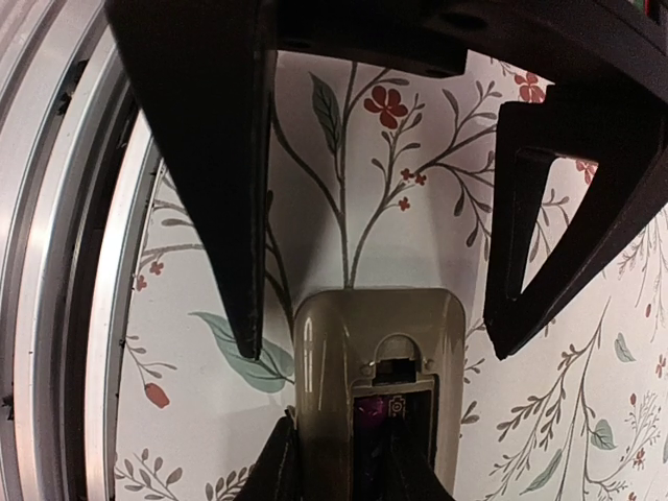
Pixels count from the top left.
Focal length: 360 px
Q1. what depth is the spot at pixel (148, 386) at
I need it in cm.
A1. 9.1 centimetres

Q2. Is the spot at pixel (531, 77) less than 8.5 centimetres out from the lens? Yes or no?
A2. No

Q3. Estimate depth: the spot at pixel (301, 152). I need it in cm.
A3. 10.9 centimetres

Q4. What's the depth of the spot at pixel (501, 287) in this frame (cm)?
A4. 9.9 centimetres

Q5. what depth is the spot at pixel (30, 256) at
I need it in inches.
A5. 3.4 inches

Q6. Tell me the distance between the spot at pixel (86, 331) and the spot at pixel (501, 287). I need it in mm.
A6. 139 millimetres

